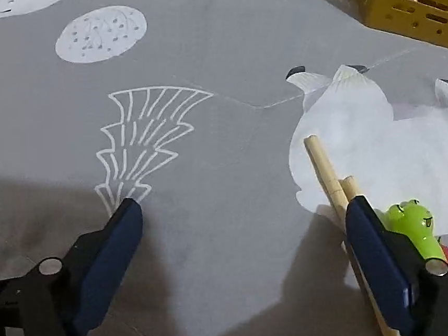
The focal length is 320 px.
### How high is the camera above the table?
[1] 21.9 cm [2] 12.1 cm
[2] 12.1 cm

